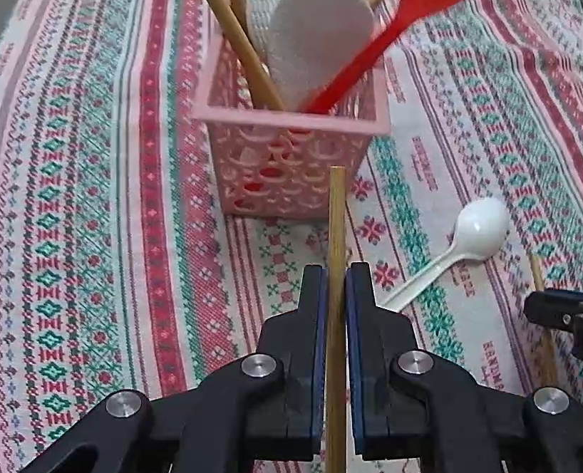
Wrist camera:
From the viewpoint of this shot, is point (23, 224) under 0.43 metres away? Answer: yep
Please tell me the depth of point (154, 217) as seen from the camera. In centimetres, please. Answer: 25.0
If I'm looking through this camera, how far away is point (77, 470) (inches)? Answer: 2.3
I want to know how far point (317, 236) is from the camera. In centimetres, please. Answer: 25.4
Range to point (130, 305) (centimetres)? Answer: 23.0
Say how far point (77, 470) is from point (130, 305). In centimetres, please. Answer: 18.0
